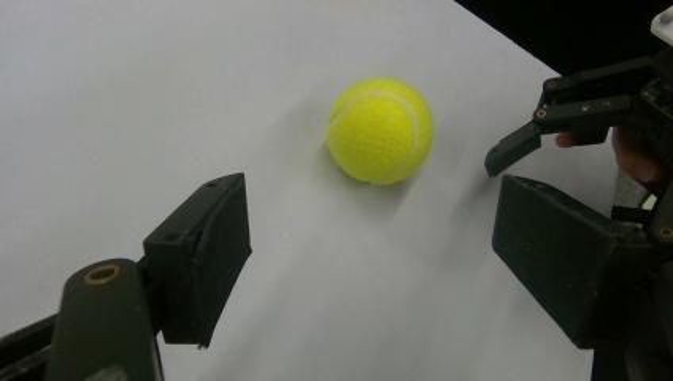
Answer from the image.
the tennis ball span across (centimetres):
6.2
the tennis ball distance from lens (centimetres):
19.2
